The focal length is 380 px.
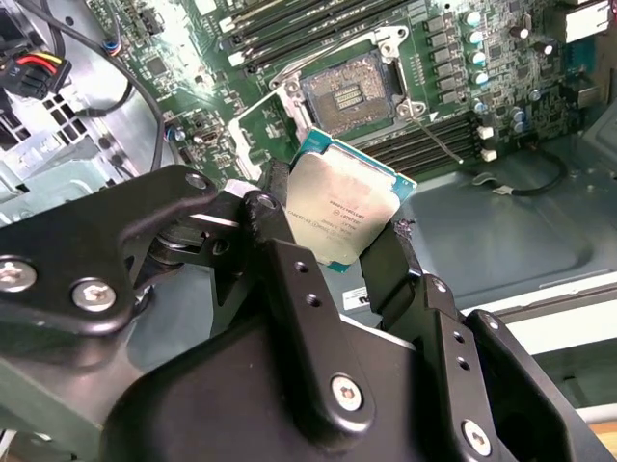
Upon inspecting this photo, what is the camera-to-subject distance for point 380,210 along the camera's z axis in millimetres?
145

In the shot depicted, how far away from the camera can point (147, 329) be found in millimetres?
315

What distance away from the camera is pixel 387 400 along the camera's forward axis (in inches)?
2.90

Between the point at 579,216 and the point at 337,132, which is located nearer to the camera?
the point at 579,216

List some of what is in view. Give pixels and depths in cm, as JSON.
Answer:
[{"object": "locking lever", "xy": [437, 136], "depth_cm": 29.7}, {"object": "cpu cover", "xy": [262, 128], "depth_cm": 30.0}]

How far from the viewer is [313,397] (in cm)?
5.9

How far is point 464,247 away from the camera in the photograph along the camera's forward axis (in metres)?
0.26

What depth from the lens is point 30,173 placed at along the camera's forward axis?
245 mm

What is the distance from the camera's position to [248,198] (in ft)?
0.37

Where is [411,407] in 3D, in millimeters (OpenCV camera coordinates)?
(21, 36, 75)

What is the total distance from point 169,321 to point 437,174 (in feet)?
0.83

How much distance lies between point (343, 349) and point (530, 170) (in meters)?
0.28

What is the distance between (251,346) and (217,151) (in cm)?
26.5

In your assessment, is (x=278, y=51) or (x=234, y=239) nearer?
(x=234, y=239)

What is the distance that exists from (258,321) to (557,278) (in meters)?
0.20

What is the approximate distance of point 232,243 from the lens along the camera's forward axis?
0.11 m

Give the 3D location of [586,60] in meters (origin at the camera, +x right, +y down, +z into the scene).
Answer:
(0.189, -0.115, 0.255)

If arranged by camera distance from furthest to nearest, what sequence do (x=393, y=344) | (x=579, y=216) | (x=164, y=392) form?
(x=579, y=216) > (x=393, y=344) > (x=164, y=392)
